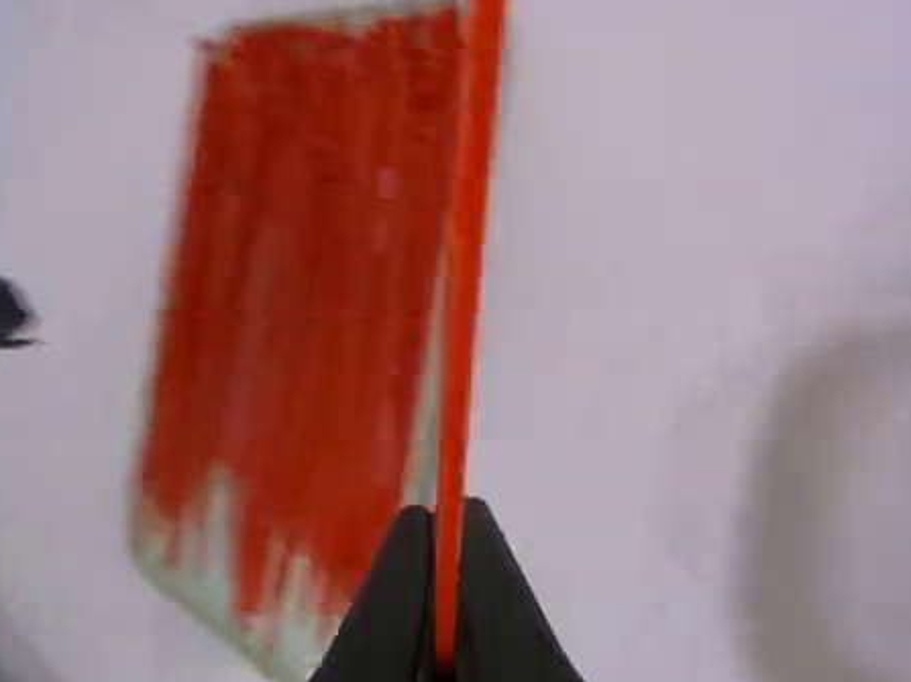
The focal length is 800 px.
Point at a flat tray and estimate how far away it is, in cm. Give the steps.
Pixel: (310, 347)
Endpoints: (255, 663), (335, 12)
Apparent size = √((335 − 255)² + (663 − 12)²) = 656 px
True size ≈ 38.3 cm
Depth = focal length × true size / apparent size = 800 × 38.3 / 656 = 46.7 cm
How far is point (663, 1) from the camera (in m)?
0.335
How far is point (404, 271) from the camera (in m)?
0.404
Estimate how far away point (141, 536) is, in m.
0.554
